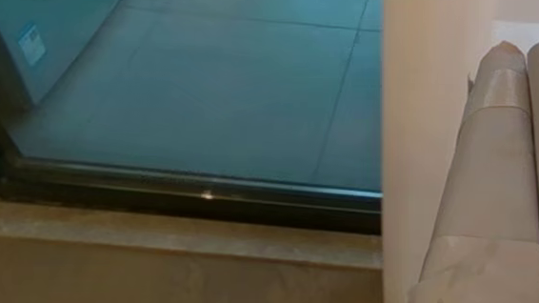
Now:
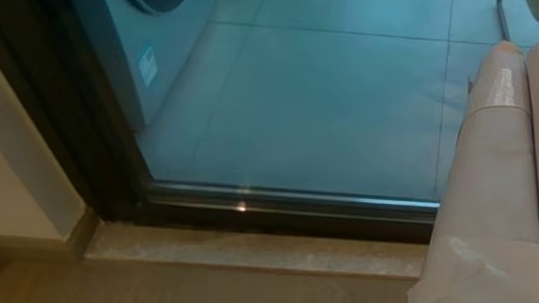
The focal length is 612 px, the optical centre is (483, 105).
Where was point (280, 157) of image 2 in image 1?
[144, 136]
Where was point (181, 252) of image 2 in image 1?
[46, 229]
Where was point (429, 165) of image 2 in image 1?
[292, 149]
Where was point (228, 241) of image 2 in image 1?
[95, 219]
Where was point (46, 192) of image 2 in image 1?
out of view
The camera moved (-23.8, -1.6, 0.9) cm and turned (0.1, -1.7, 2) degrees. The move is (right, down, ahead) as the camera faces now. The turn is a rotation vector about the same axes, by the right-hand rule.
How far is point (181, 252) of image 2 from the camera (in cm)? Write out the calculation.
In image 1: (46, 229)
Lens distortion: too large to triangulate
Depth ≈ 131.3 cm
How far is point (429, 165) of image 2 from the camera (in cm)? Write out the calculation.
In image 1: (292, 149)
Lens distortion: small
With the camera's turn undone = (292, 149) rotated by (-0.1, 1.7, -2) degrees = (313, 156)
Parallax in x = 313 - 429 = -116 px
Pixels from centre = 313 - 483 = -170 px
Depth = (focal length · move right - pixels from centre · move ahead) / parallax = (612 · (-23.8) - (-170) · 0.9) / (-116) = (-14565.6 - (-153)) / (-116) = -14412.6 / (-116) = 124.2 cm
